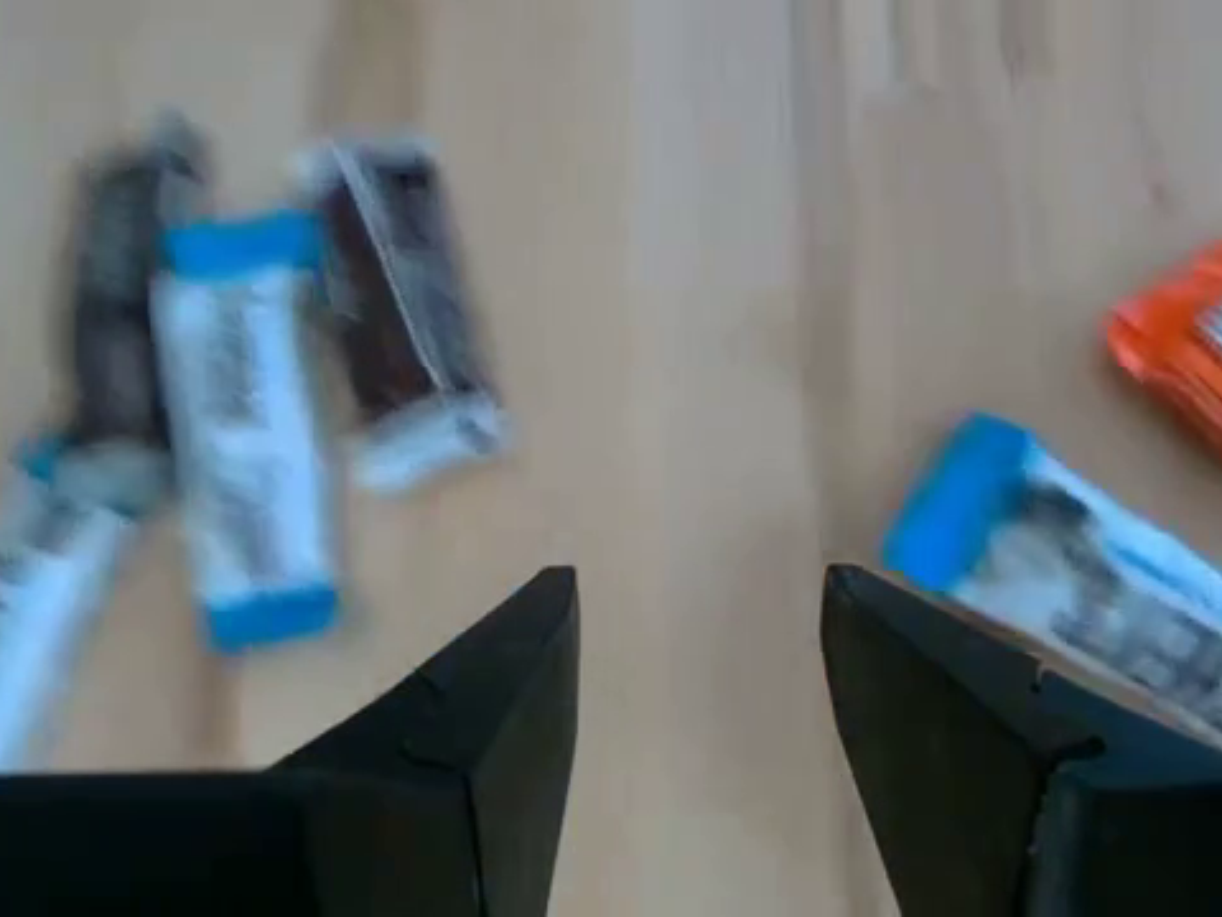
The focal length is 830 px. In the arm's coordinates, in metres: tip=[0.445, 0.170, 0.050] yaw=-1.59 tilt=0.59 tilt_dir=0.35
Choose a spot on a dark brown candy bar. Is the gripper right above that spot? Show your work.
Dark brown candy bar: pixel (395, 291)
Going straight down, the gripper lands at: (752, 606)
Offset right in the picture ≈ -0.071 m
Offset up in the picture ≈ 0.065 m
Picture right, in the arm's axes = (cos(yaw), sin(yaw)) = (cos(-1.59), sin(-1.59)) = (-0.019, -1.000)
Picture up, in the arm's axes = (-sin(yaw), cos(yaw)) = (1.000, -0.019)
Move = offset right · picture right + offset up · picture up = -0.071 · (-0.019, -1.000) + 0.065 · (1.000, -0.019) = (0.066, 0.070) m
Goal = tip + move = (0.445, 0.170) + (0.066, 0.070) = (0.511, 0.240) m
Length of the move = √(0.066² + 0.070²) = 0.096 m
Lined up (within 0.02 m)? 0.096 ≥ 0.02, so no
